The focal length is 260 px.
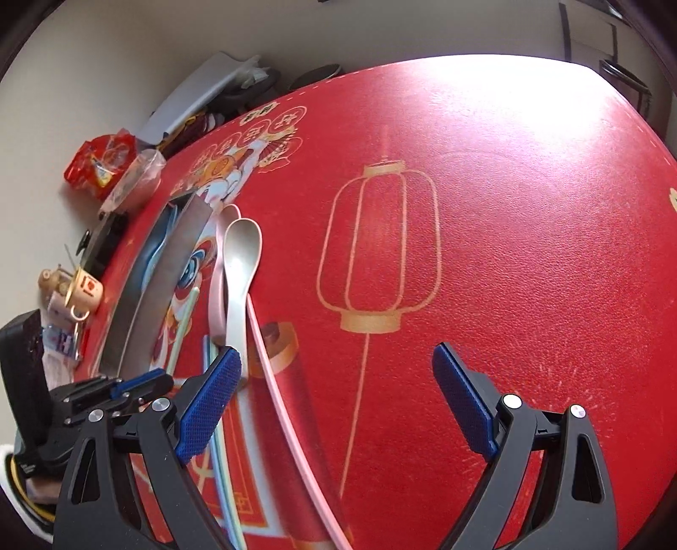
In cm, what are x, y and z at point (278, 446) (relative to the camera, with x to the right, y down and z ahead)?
(-3.7, 10.9, 14.6)

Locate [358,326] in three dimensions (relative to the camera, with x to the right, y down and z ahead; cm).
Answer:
(1.6, 2.9, 16.3)

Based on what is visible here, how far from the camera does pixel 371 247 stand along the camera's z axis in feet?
0.610

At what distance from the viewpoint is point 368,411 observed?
0.448 feet

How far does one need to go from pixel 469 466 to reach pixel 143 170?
714 mm

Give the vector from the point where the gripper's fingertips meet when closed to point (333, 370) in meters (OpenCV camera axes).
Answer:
(-0.001, 0.019, 0.028)

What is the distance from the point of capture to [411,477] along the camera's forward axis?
108 millimetres

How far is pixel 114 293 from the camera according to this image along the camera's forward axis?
1.258ft

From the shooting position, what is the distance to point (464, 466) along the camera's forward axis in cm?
10.0

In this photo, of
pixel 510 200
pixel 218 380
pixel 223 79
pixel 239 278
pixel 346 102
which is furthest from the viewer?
pixel 223 79

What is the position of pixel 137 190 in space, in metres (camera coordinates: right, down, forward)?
(-0.457, -0.212, 0.455)

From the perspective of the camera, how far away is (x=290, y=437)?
141 mm

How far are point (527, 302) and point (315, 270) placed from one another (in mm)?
149

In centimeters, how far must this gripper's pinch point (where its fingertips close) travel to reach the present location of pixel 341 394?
3.7

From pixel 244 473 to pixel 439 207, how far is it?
0.243 meters

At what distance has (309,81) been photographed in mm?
817

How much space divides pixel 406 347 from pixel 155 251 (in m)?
0.352

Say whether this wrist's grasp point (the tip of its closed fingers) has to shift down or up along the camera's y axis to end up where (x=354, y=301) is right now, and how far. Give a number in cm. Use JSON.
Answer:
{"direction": "up", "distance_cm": 2.3}

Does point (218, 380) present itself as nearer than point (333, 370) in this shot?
Yes

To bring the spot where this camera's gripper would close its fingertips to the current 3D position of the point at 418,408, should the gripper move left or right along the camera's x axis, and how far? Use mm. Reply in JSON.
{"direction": "right", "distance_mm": 46}

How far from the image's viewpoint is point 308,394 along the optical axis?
15.6 cm

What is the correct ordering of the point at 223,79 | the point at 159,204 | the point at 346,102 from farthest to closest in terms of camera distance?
the point at 223,79
the point at 159,204
the point at 346,102

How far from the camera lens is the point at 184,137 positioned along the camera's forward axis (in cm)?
69.7

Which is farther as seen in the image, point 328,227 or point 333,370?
point 328,227

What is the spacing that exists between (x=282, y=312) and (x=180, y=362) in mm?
128

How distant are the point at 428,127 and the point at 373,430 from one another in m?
0.269

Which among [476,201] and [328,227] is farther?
[328,227]
